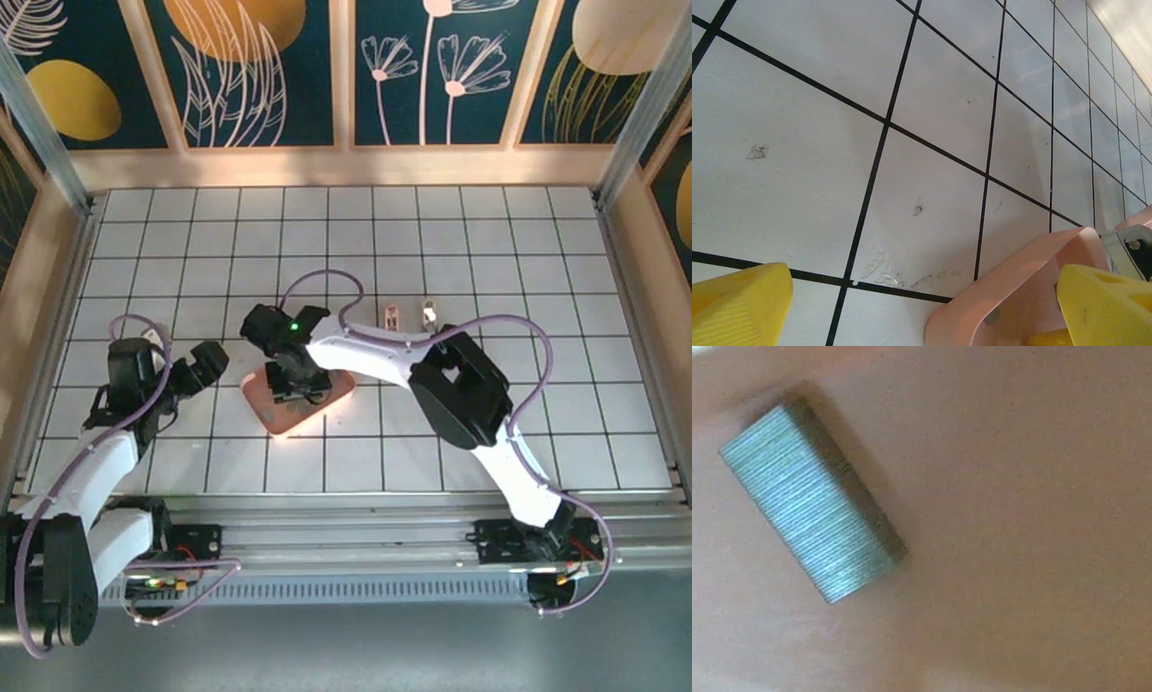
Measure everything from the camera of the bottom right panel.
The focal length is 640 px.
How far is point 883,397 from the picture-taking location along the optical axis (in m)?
0.086

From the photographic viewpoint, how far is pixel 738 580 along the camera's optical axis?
0.102m

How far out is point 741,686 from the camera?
0.356ft

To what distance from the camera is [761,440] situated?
3.48 inches

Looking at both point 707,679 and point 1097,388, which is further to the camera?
point 707,679

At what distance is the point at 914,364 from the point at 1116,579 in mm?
40

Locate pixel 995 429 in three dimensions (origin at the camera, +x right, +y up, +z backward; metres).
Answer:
(0.010, 0.012, -0.083)

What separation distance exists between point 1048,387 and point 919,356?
0.057 feet

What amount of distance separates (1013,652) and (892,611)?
19mm

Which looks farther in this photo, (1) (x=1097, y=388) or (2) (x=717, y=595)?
(2) (x=717, y=595)

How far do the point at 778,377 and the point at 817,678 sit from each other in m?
0.047

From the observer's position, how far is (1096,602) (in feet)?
0.288

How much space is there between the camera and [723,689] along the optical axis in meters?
0.110

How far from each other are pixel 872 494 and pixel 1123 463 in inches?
1.37

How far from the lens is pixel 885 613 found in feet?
0.318

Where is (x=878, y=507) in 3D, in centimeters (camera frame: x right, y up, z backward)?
(-0.6, 0.2, -9.1)

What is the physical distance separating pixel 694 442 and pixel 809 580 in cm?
2.6

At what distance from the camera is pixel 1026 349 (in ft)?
0.260

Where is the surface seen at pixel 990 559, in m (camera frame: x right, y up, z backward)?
(0.010, -0.006, -0.090)

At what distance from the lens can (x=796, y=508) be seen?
91 mm
